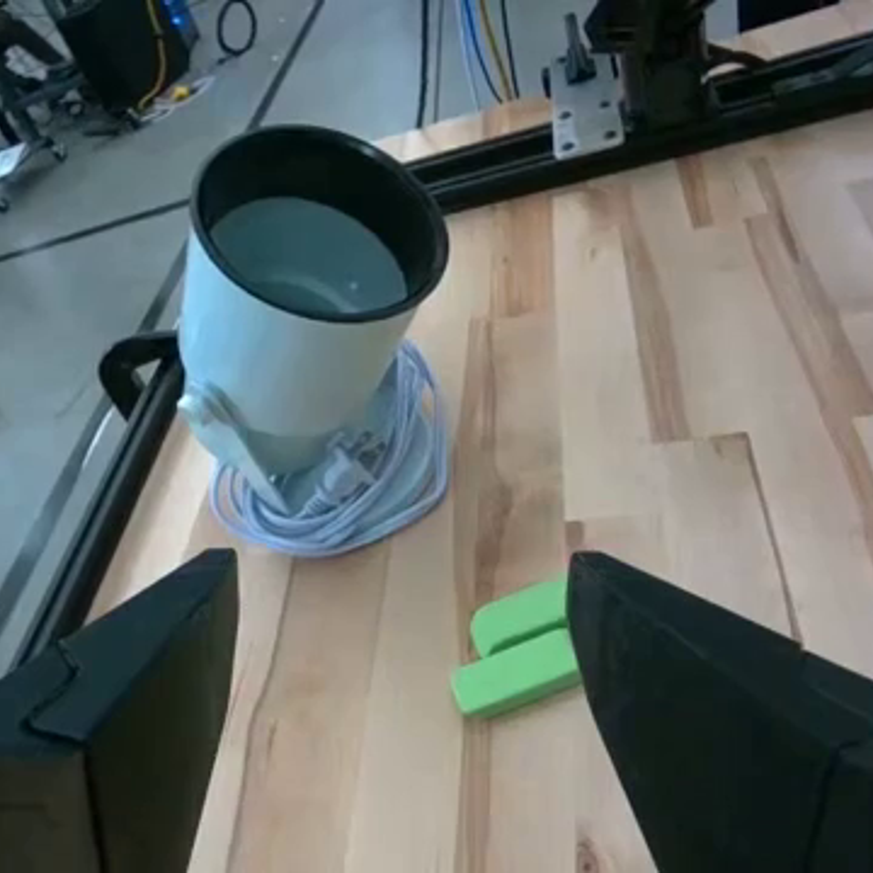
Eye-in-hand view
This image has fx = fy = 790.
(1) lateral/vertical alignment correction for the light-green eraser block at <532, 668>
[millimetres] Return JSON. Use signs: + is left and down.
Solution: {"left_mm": -72, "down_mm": 142}
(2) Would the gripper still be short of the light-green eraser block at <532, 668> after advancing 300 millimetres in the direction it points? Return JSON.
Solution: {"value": false}
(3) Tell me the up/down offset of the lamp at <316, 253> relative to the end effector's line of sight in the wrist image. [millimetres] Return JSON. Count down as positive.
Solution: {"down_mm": -10}
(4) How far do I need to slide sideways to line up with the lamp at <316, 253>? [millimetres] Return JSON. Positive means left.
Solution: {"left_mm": 19}
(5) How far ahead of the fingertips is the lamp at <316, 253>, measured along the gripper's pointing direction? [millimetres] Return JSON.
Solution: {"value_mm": 317}
